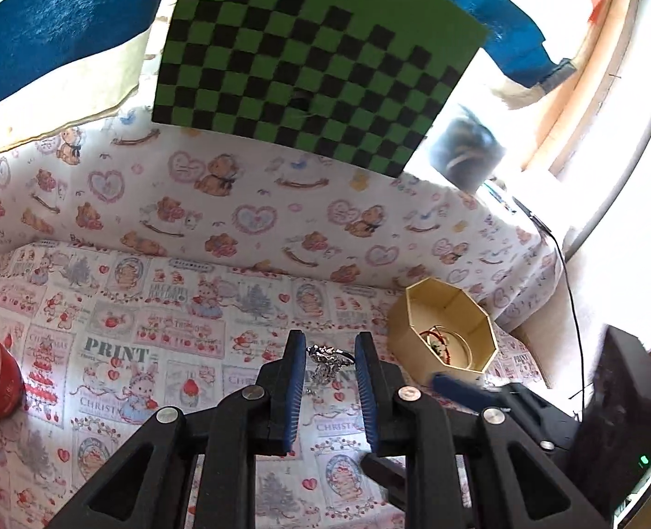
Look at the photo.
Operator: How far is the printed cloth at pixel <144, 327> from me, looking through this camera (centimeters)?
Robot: 18.2
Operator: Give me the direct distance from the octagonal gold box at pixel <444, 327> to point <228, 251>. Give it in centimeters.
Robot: 25.4
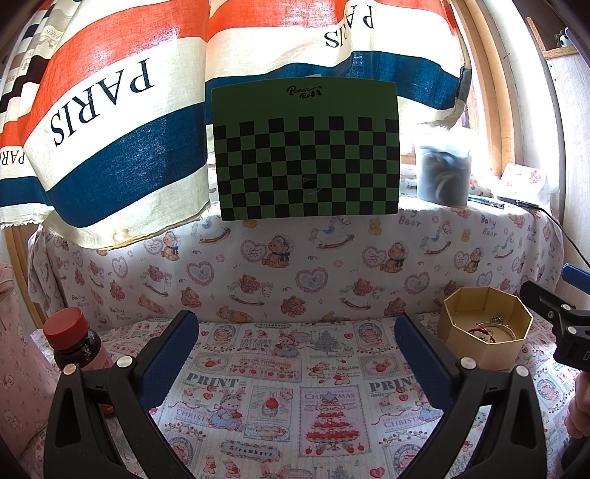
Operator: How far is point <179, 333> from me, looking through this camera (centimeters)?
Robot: 8.5
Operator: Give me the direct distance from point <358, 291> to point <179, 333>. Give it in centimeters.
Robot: 22.0
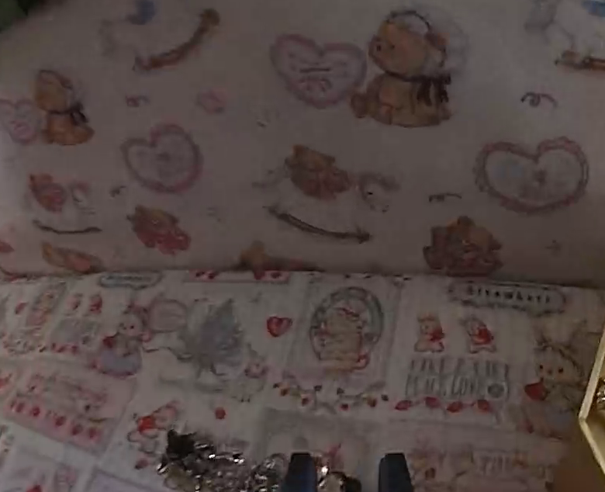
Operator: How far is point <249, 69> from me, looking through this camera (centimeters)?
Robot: 14.2
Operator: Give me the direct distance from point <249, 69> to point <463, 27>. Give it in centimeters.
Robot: 6.4
